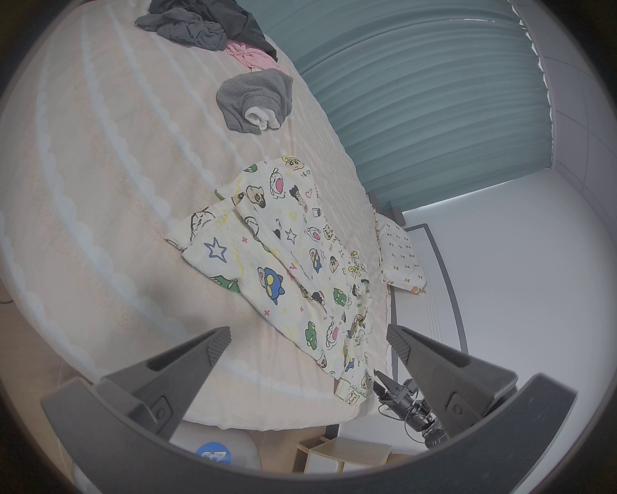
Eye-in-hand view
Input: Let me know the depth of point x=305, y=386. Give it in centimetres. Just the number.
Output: 23
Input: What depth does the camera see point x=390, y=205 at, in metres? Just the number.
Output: 1.77
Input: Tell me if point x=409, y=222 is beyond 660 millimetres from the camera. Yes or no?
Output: yes
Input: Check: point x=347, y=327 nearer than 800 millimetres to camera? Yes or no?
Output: yes
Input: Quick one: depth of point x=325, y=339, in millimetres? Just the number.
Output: 291
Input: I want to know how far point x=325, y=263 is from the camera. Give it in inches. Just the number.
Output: 15
